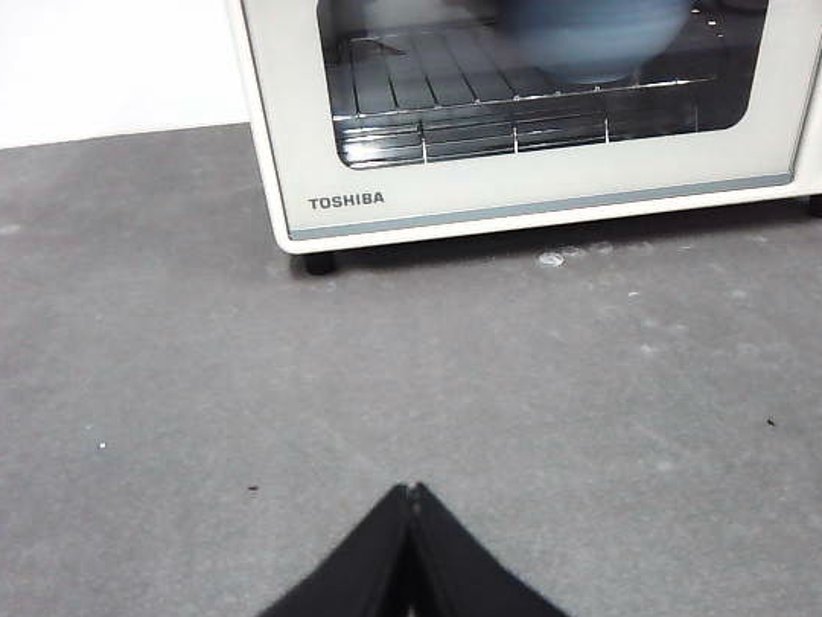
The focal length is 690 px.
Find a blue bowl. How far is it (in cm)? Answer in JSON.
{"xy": [588, 41], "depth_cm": 36.0}
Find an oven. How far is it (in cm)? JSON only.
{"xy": [413, 121], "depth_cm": 36.9}
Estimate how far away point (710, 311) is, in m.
0.36
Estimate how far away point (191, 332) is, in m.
0.38
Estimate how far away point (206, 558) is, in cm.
25.8
